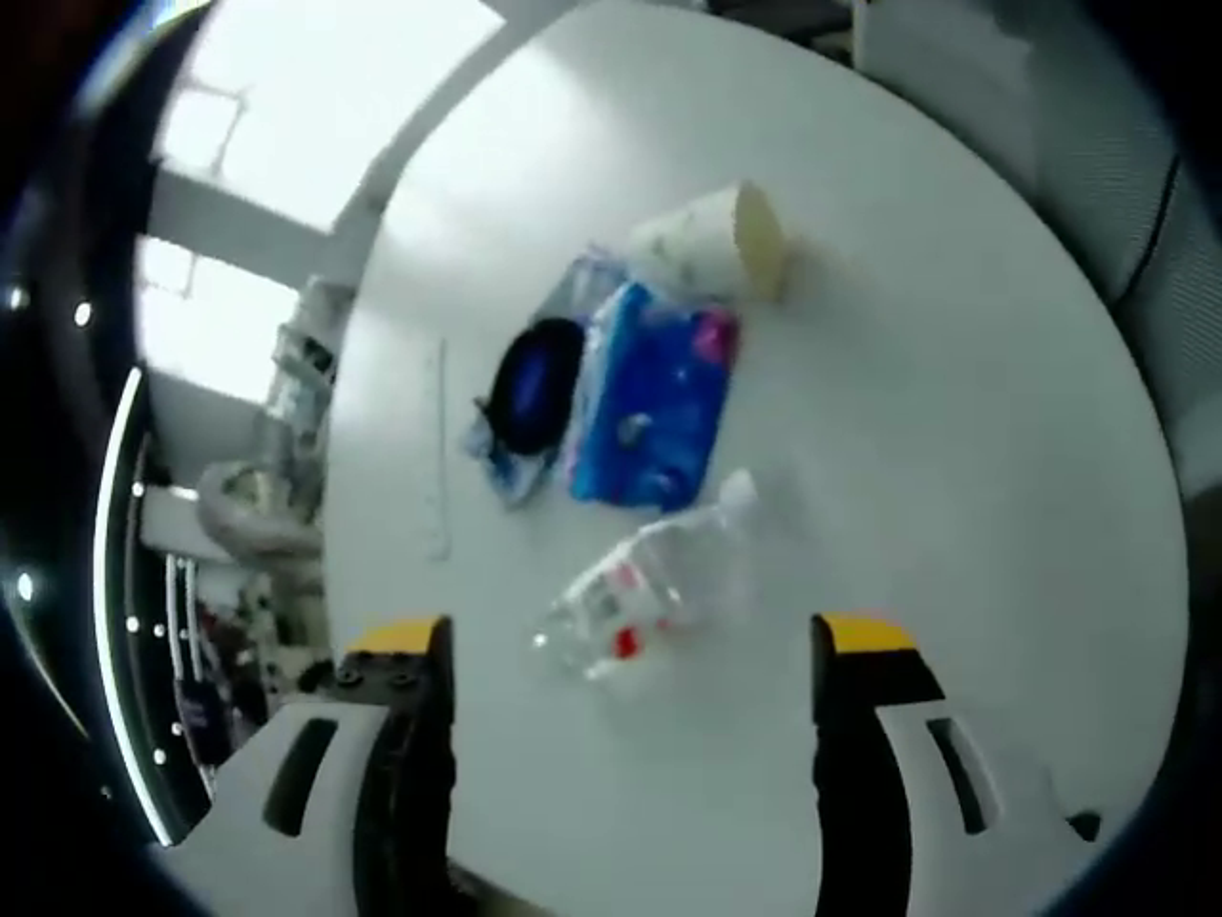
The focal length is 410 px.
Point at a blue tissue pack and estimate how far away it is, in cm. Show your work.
Pixel: (659, 358)
Edge pixels: (630, 505), (669, 302)
Apparent span = sqrt((669 - 630)^2 + (505 - 302)^2) = 207 px
Actual span ≈ 12.1 cm
Depth = focal length * actual span / apparent span = 410 * 12.1 / 207 = 24.0 cm
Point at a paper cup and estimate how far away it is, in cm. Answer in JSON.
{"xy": [718, 247], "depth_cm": 18.8}
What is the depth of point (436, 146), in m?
1.064
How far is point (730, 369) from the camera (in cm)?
23.3
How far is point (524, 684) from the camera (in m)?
0.283
